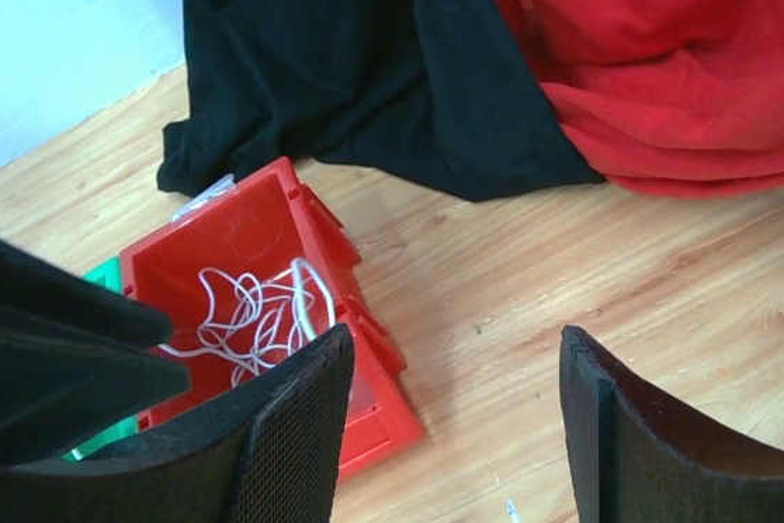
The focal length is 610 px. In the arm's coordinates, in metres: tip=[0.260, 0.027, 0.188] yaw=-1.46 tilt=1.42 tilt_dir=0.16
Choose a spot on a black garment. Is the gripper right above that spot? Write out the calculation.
Black garment: pixel (357, 63)
Going straight down, the gripper lands at: (582, 485)
Gap right in the image: about -0.123 m
Gap up in the image: about 0.275 m
Image right, in the arm's axes = (cos(yaw), sin(yaw)) = (cos(-1.46), sin(-1.46)) = (0.111, -0.994)
Image up, in the arm's axes = (-sin(yaw), cos(yaw)) = (0.994, 0.111)
Move = gap right * image right + gap up * image up = -0.123 * (0.111, -0.994) + 0.275 * (0.994, 0.111) = (0.260, 0.153) m
Target = tip + move = (0.260, 0.027) + (0.260, 0.153) = (0.520, 0.180) m
Distance to move = sqrt(0.260^2 + 0.153^2) = 0.302 m
Lined up (within 0.02 m)? 0.302 >= 0.02, so no
